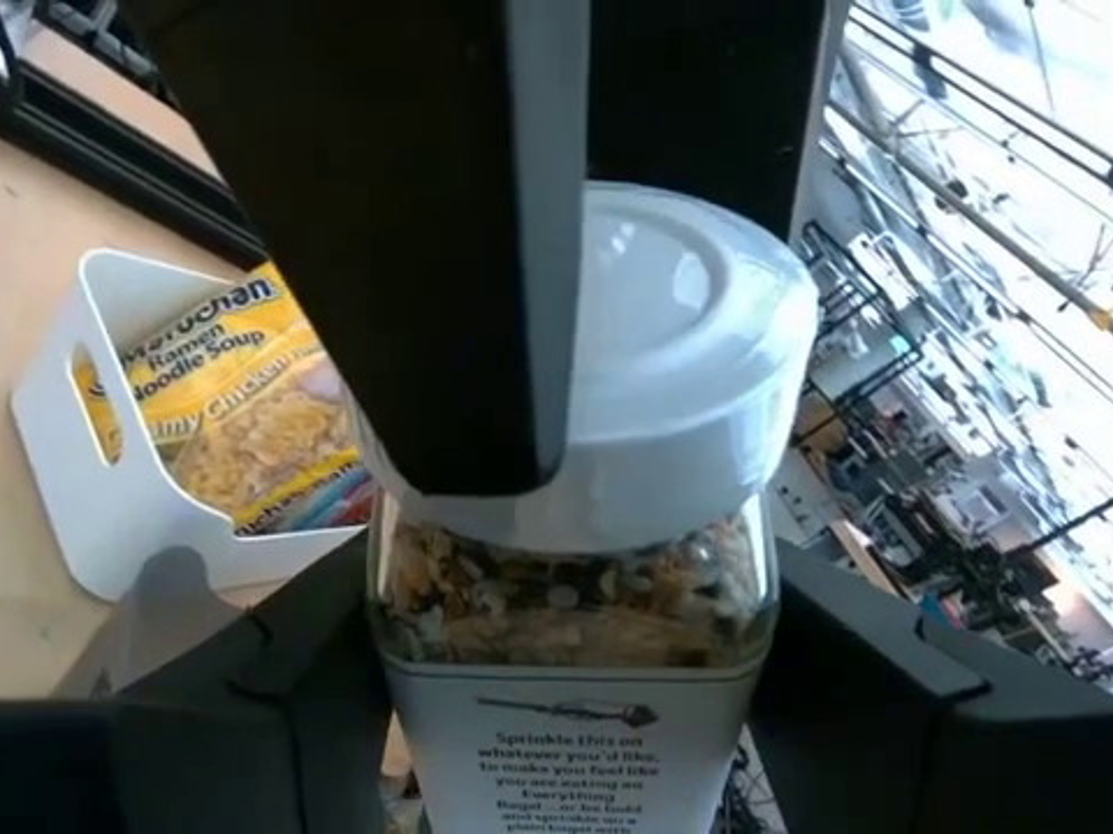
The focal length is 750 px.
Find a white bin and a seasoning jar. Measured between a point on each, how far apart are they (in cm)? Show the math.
White bin: pixel (124, 513), depth ≈ 30.4 cm
Seasoning jar: pixel (573, 598), depth ≈ 7.3 cm
Gap in the image plane ≈ 15.7 cm
Depth gap = 30.4 − 7.3 = 23.1 cm
Total distance = √(gap in the image plane² + depth gap²) = √(15.7² + 23.1²) = 27.9 cm
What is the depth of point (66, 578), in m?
0.314
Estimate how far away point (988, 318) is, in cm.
380.1
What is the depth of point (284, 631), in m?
0.070
